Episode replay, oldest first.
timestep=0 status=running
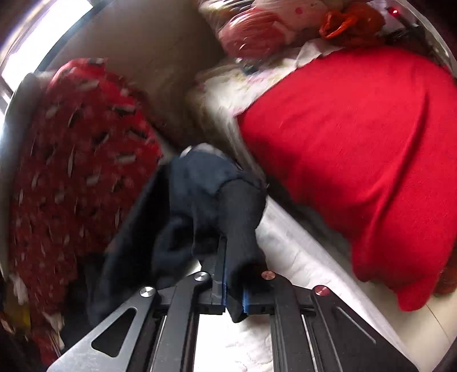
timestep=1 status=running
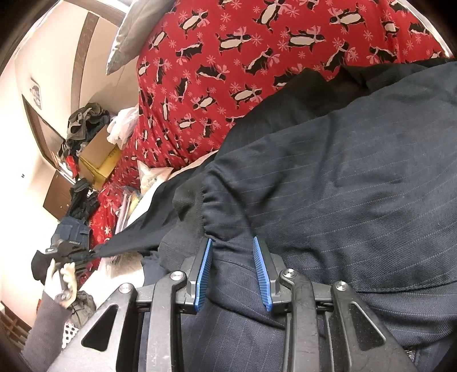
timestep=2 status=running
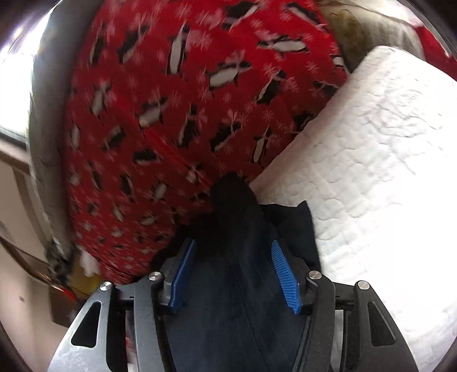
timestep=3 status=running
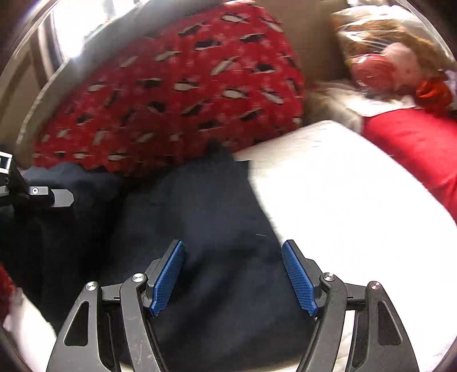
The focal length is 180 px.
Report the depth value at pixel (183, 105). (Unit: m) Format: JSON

{"value_m": 0.290}

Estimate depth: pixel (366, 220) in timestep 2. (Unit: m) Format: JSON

{"value_m": 0.112}

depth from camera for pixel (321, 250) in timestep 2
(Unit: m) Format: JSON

{"value_m": 0.145}

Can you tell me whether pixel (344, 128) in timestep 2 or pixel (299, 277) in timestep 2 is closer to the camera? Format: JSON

{"value": "pixel (299, 277) in timestep 2"}

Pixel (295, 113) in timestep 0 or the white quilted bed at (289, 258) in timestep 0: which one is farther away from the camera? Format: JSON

{"value": "pixel (295, 113) in timestep 0"}

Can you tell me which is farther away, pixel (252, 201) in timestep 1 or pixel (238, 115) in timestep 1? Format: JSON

{"value": "pixel (238, 115) in timestep 1"}

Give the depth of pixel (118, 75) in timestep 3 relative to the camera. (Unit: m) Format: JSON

{"value_m": 0.226}

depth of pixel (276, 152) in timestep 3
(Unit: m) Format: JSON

{"value_m": 0.308}

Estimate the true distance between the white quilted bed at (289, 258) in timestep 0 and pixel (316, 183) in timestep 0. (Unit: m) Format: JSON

{"value_m": 0.087}

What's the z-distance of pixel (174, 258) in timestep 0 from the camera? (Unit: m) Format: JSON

{"value_m": 0.181}

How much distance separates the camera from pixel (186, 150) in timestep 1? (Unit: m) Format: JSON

{"value_m": 0.437}

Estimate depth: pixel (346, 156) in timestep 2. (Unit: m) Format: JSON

{"value_m": 0.144}

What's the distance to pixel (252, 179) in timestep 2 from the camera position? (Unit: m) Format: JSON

{"value_m": 0.271}

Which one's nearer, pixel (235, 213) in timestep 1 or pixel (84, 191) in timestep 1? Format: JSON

{"value": "pixel (235, 213) in timestep 1"}

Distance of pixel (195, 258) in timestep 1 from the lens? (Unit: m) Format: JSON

{"value_m": 0.095}

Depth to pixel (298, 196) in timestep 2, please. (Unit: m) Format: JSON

{"value_m": 0.188}

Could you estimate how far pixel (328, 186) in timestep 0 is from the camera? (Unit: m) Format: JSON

{"value_m": 0.167}

